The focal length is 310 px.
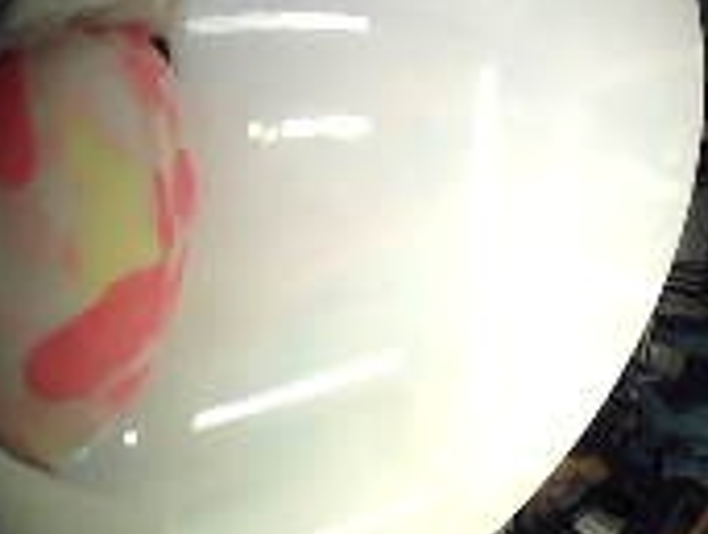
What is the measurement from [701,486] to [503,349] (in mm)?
3244

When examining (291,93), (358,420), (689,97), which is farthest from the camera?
(689,97)

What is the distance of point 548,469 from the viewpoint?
173 millimetres

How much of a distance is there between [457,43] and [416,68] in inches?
0.87

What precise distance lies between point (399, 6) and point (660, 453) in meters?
1.63

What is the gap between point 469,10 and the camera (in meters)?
0.10

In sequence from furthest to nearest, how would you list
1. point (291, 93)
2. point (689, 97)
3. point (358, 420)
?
point (689, 97) → point (358, 420) → point (291, 93)

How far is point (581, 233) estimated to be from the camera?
0.441 feet

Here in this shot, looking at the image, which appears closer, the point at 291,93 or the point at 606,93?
the point at 291,93

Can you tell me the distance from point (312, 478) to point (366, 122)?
0.13m

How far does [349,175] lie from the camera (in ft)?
0.33

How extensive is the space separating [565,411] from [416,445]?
119 mm

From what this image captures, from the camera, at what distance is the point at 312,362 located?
10.9 cm

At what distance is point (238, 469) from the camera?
0.11 meters

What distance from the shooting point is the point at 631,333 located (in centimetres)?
17.6

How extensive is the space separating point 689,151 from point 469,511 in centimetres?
37.0

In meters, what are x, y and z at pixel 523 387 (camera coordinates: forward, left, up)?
(0.143, -0.087, -0.068)

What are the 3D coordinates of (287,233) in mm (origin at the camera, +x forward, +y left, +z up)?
(99, 21, 10)

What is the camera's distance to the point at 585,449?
2.436 feet

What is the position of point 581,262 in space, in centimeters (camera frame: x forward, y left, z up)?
(13.8, -12.3, 0.3)

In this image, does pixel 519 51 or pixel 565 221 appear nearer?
pixel 519 51

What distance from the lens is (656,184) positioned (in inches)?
5.93

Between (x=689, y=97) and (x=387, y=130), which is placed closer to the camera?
(x=387, y=130)
